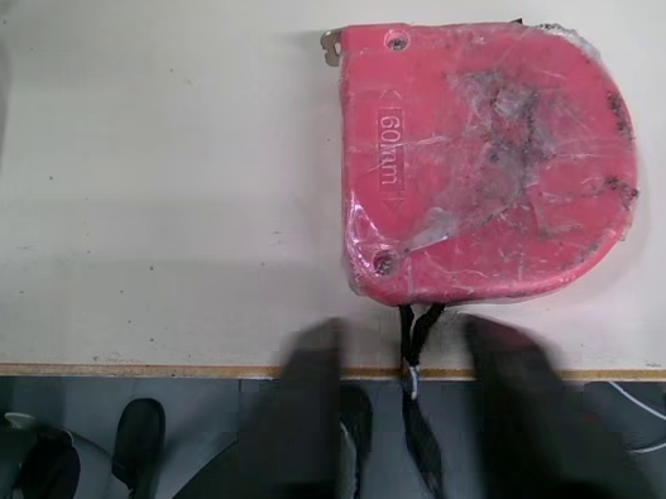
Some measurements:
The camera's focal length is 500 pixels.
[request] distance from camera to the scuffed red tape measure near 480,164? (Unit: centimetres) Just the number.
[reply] 9.7
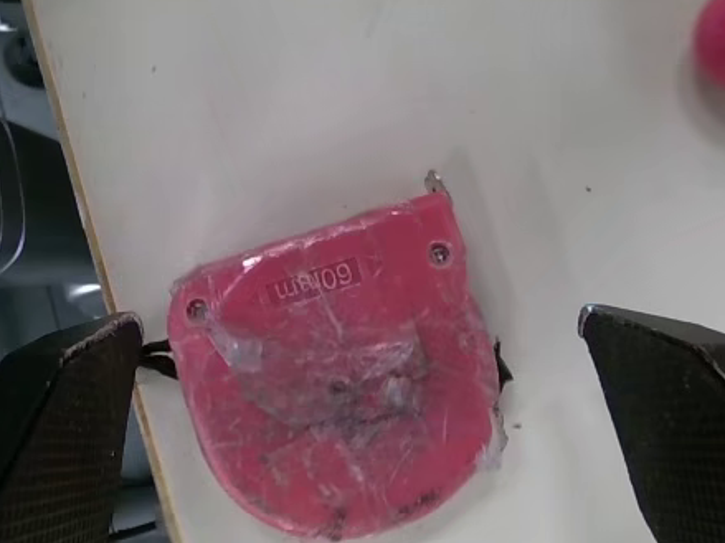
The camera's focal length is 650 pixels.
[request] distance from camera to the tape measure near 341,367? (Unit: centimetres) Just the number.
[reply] 11.4
